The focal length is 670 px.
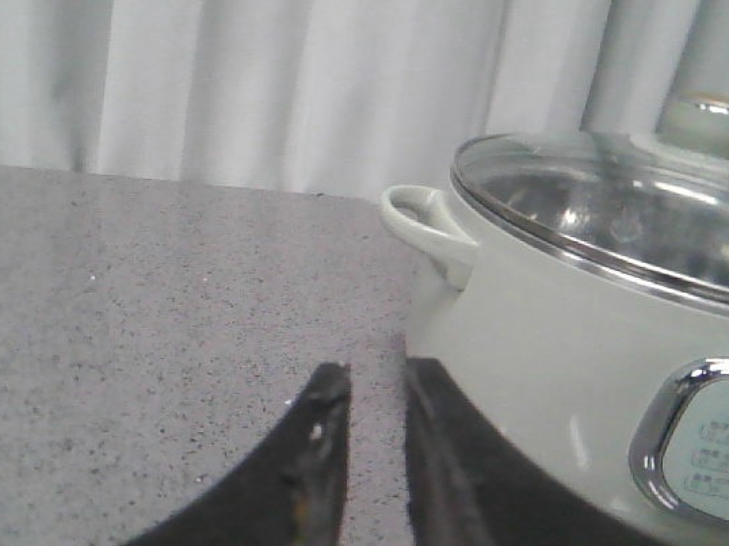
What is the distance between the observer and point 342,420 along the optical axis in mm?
93

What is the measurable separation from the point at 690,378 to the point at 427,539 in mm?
188

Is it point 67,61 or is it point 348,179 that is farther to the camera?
point 348,179

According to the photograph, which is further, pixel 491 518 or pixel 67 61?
pixel 67 61

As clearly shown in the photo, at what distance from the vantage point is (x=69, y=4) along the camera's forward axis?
0.57 m

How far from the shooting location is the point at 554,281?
272 mm

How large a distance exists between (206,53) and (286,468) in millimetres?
589

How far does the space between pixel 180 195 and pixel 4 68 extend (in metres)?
0.18

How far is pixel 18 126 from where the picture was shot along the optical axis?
608 mm

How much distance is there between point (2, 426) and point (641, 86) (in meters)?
0.65

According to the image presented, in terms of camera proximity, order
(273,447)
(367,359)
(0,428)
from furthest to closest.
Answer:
(367,359)
(0,428)
(273,447)

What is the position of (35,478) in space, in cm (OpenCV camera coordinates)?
(-14.6, 9.1, 30.6)

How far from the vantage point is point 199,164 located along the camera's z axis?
0.66 metres

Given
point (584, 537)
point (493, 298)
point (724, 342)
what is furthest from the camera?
point (493, 298)

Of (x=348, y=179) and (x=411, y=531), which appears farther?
(x=348, y=179)

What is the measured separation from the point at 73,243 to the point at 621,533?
1.676 ft

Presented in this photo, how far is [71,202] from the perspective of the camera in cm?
57.2

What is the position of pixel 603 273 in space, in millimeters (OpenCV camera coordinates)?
(94, 0, 262)

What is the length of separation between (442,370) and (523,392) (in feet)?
0.64

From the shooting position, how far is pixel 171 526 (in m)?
0.07

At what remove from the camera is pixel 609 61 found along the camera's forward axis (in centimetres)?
70.7

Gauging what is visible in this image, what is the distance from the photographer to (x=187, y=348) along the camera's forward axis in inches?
16.22

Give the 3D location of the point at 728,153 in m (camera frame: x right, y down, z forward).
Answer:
(0.212, -0.070, 0.387)
